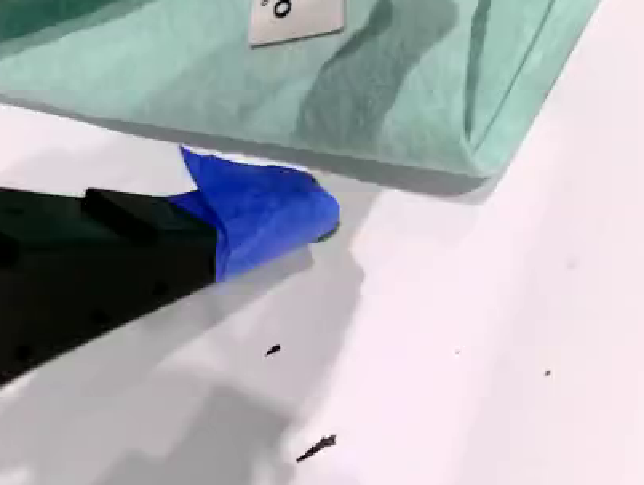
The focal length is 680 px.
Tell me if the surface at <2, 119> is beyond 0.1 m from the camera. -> yes
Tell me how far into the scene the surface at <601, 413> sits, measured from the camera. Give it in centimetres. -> 10.5 cm
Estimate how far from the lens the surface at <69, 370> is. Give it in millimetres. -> 138 mm
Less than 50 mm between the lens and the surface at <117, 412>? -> no
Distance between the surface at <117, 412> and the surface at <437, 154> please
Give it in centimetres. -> 7.8 cm
